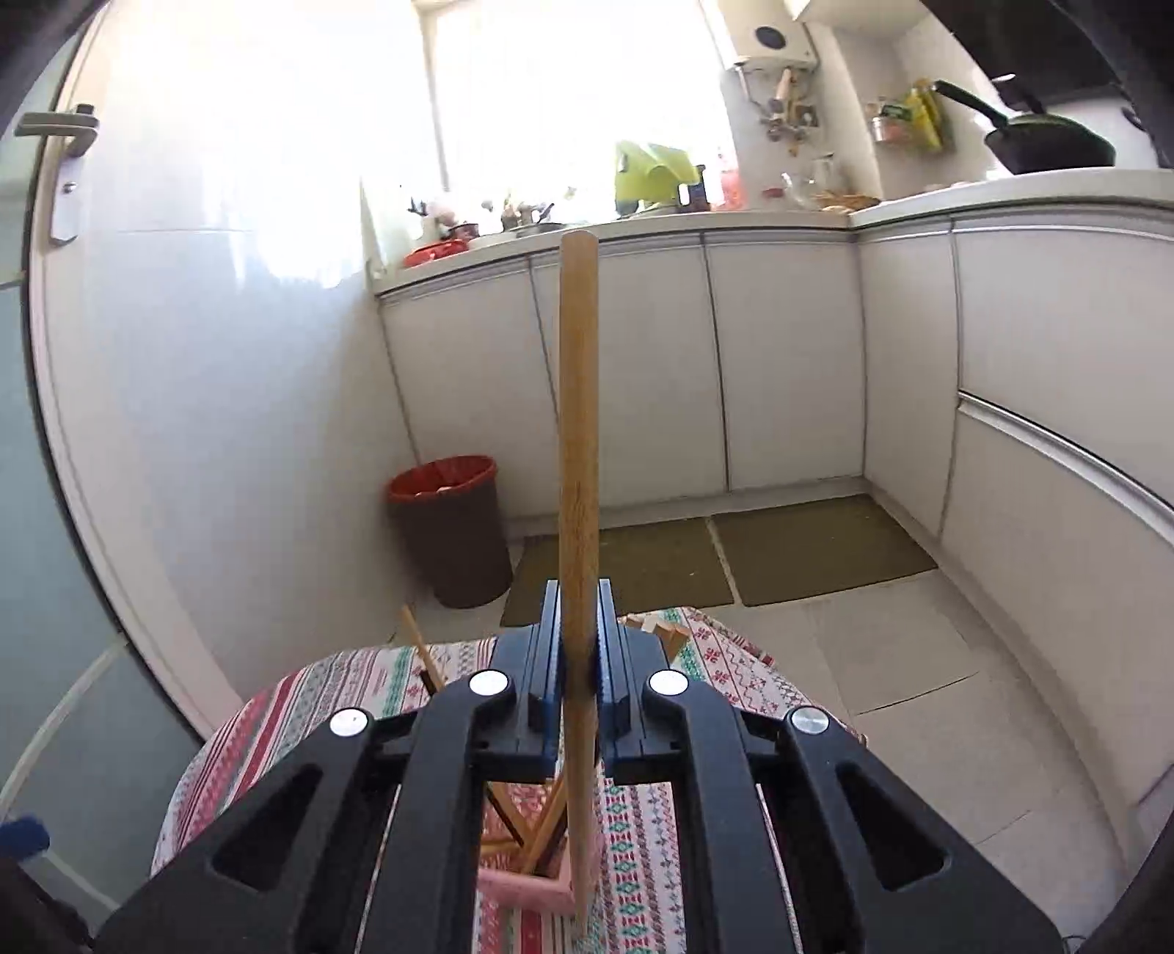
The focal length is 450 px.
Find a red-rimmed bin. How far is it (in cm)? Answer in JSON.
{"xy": [446, 511], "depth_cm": 89.8}
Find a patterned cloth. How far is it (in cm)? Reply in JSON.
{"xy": [234, 753], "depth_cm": 31.5}
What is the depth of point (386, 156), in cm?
99.1
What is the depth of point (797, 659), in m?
0.682
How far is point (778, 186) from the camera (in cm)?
122.4
